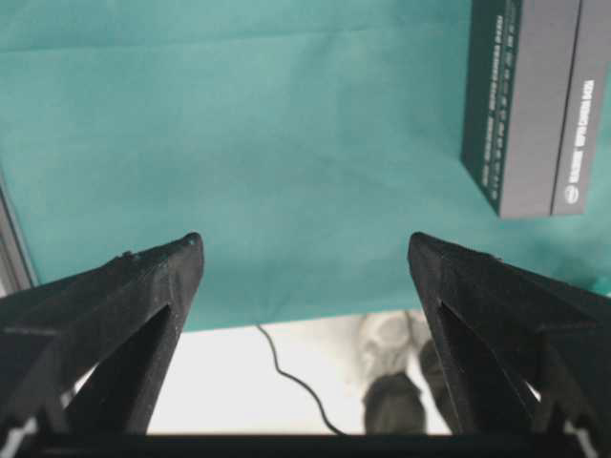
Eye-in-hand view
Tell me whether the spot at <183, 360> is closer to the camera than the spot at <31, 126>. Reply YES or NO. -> NO
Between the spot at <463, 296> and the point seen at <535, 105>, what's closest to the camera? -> the spot at <463, 296>
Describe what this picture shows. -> A view between two black gripper fingers looks down on a teal-green surface with a dark grey block at the upper right, and a pale floor with a thin cable and what look like shoes below.
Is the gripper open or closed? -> The gripper is open.
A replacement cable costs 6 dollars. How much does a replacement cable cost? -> 6 dollars
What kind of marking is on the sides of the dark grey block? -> White printed lettering
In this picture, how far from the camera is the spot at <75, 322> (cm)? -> 9.9 cm
